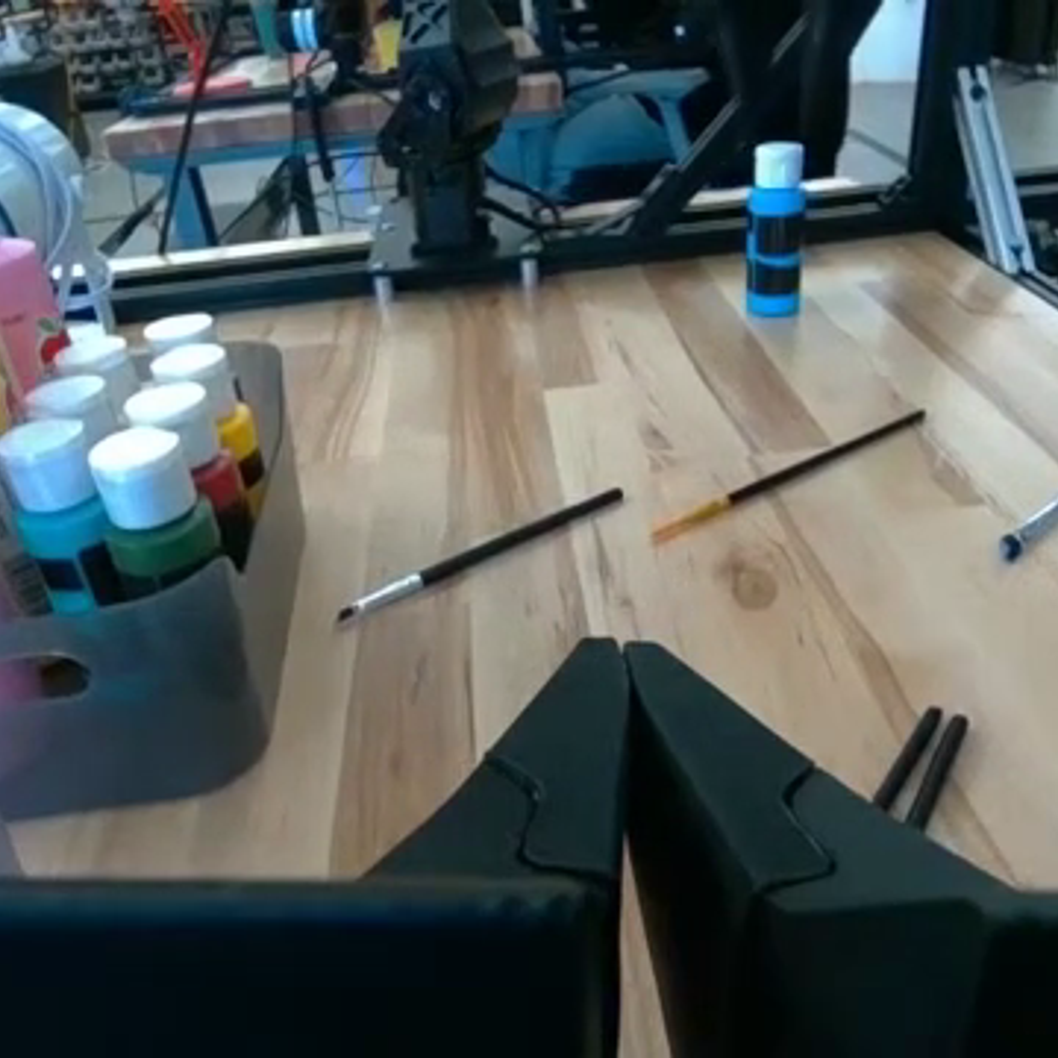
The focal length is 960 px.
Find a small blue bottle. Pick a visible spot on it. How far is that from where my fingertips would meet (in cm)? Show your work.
Where the fingertips would meet: pixel (622, 703), depth ≈ 11.0 cm
Small blue bottle: pixel (774, 239), depth ≈ 57.5 cm
Ahead = object depth - fingertip depth = 57.5 - 11.0 = 46.5 cm
Right of the fingertips ≈ 13.5 cm
Down from the fingertips ≈ -19.9 cm
Distance = √(ahead² + right² + down²) = √(46.5² + 13.5² + (-19.9)²) = 52.3 cm
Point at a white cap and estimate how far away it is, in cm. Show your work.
Pixel: (139, 471)
Opposite edges: (127, 429), (158, 524)
Size in pixels = √((158 - 127)² + (524 - 429)²) = 100 px
True size ≈ 3.1 cm
Distance = focal length · true size / size in pixels = 960 · 3.1 / 100 = 29.8 cm
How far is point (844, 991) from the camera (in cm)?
4.8
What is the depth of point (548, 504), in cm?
43.7
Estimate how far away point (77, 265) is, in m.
0.630
